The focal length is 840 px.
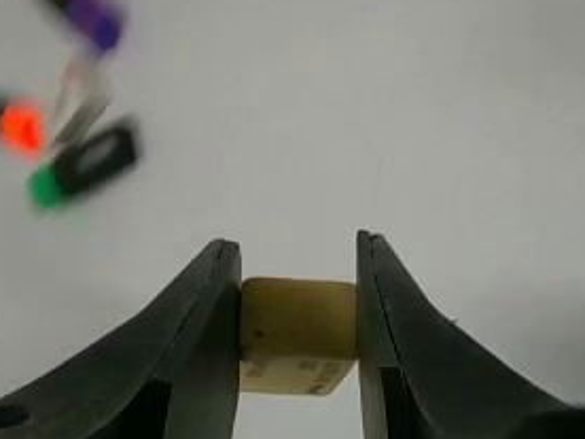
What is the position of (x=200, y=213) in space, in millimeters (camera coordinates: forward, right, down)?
(397, -43, -3)

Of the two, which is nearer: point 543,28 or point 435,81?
point 543,28

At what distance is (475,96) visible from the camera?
27.0 cm

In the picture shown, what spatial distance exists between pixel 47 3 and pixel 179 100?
0.124 m

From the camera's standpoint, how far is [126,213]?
1.475 ft

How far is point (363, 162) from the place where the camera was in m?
0.312

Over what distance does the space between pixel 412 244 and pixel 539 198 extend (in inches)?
2.19

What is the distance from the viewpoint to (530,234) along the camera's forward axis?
260 mm

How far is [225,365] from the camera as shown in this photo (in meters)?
0.111

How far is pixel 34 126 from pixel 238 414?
0.749ft

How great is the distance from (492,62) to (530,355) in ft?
0.306

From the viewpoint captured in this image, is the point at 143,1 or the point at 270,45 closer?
the point at 270,45

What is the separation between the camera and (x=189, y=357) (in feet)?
0.307

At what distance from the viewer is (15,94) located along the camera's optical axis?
0.548 m

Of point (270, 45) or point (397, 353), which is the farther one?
point (270, 45)

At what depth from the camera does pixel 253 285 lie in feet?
0.494

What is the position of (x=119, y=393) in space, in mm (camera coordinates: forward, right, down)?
(83, -16, 17)

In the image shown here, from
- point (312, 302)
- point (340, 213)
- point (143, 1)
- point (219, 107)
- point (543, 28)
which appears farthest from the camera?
point (143, 1)

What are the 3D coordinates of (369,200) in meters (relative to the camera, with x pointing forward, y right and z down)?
(0.312, 0.029, -0.007)

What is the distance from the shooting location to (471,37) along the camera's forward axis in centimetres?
26.8

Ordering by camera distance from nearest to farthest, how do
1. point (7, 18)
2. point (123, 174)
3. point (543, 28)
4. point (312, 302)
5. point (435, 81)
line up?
point (312, 302), point (543, 28), point (435, 81), point (123, 174), point (7, 18)

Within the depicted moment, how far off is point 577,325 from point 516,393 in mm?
183

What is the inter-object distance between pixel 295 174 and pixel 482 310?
0.102 meters
